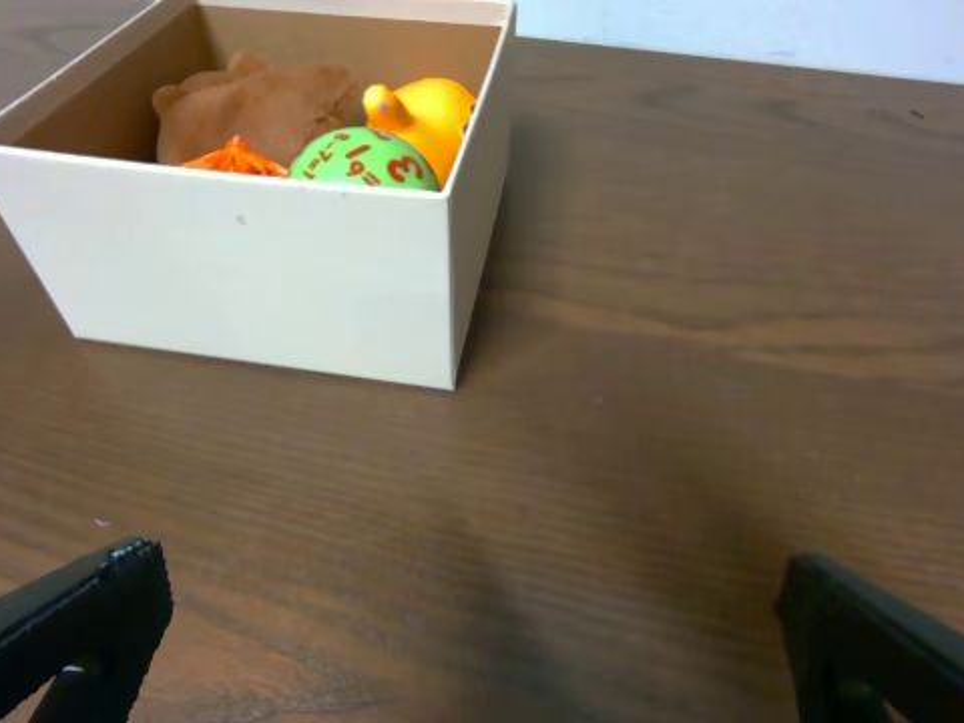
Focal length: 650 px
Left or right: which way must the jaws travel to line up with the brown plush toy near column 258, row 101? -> Confirmed: left.
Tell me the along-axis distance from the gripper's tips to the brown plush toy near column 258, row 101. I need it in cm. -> 26.6 centimetres forward.
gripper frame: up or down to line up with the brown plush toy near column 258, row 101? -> It's up.
